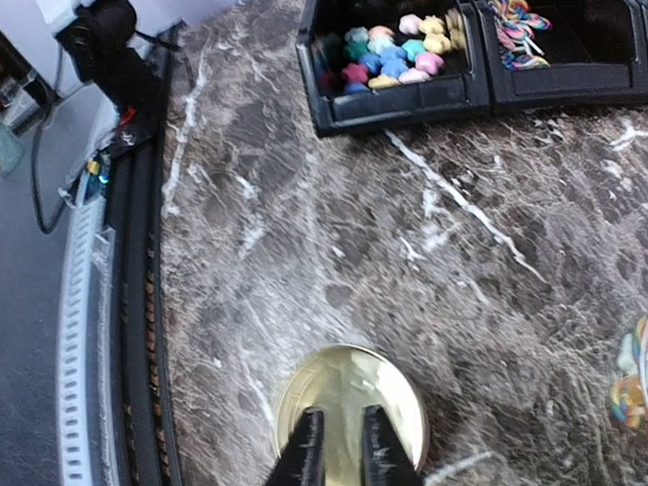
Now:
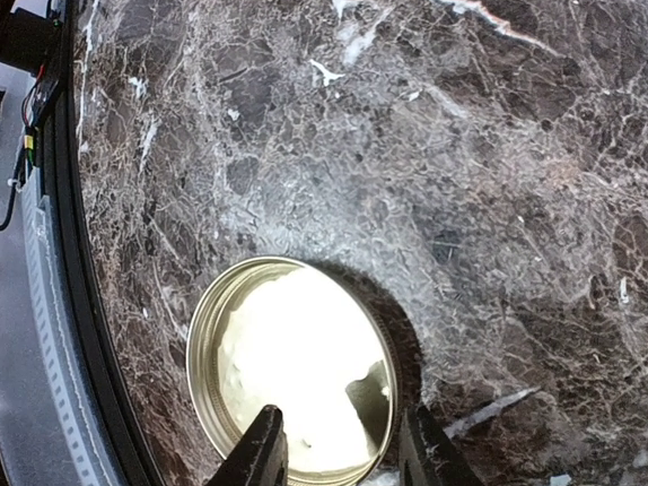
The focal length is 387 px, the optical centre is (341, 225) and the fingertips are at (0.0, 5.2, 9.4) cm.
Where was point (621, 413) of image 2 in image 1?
[541, 471]
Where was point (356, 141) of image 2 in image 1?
[421, 299]
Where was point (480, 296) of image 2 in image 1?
[474, 398]
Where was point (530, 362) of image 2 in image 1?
[494, 437]
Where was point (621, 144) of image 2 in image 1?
[562, 334]
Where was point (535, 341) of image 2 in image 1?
[499, 426]
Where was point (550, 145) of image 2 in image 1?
[526, 328]
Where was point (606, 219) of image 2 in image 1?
[547, 370]
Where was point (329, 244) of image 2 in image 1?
[392, 354]
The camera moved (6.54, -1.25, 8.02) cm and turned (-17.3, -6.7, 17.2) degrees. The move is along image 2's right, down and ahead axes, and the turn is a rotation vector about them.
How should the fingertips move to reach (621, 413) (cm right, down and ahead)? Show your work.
Match in image 1: (541, 471)
Lens distortion: too large to triangulate
Estimated depth ~ 7.7 cm
Right of the camera ~ 7.5 cm
Down from the camera ~ 5.0 cm
From the fingertips = (right, down, depth) - fingertips = (7.5, 5.0, 7.7) - (0.0, 5.2, 9.4) = (7.5, -0.2, -1.7) cm
If I closed now, would that point be between the fingertips? no
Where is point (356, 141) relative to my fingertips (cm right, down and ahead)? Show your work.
Match in image 1: (421, 299)
Lens distortion: small
With the camera's turn undone = (421, 299) rotated by (17.3, 6.7, -17.2) degrees = (470, 148)
Disparity in x = 470 - 356 = 114 px
Pixels from centre = 470 - 341 = 129 px
Depth = (focal length * move right - pixels from centre * move ahead) / disparity = (387 * 6.54 - 129 * 8.02) / 114 = (2530.98 - 1034.58) / 114 = 1496.4 / 114 = 13.1 cm
Right of the camera = (x - centre x) * depth / focal length = (356 - 341) * 13.1 / 387 = 0.5 cm
Down from the camera = (y - centre y) * depth / focal length = (141 - 225) * 13.1 / 387 = -2.8 cm
From the fingertips = (right, down, depth) - fingertips = (0.5, -2.8, 13.1) - (0.0, 5.2, 9.4) = (0.5, -8.0, 3.7) cm
If I closed now, would that point be between the fingertips? no
